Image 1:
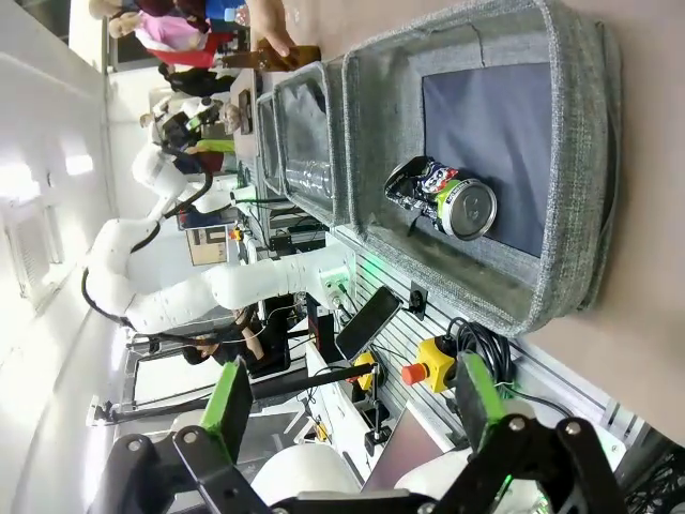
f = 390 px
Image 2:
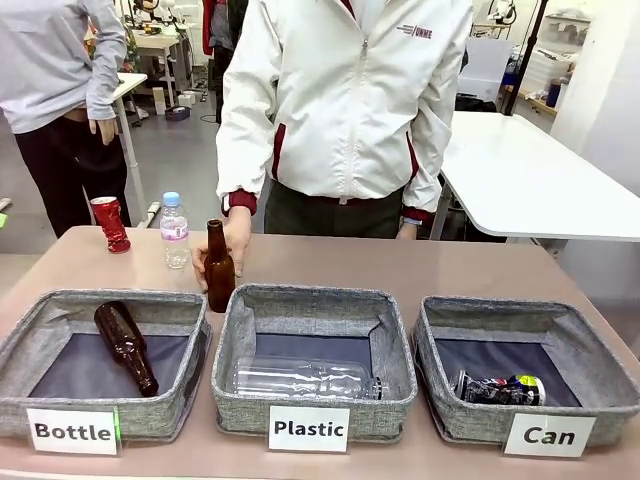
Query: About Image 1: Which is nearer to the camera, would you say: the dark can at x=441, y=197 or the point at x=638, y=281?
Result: the point at x=638, y=281
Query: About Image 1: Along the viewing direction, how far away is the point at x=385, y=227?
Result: around 47.0 cm
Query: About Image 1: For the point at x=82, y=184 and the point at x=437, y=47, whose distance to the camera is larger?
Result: the point at x=82, y=184
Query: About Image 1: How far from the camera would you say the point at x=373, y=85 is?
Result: around 42.4 cm
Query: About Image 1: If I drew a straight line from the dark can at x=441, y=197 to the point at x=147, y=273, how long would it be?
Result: around 585.2 cm
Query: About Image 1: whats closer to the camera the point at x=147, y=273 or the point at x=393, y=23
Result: the point at x=393, y=23
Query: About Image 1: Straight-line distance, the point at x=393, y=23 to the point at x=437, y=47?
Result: around 13.4 cm
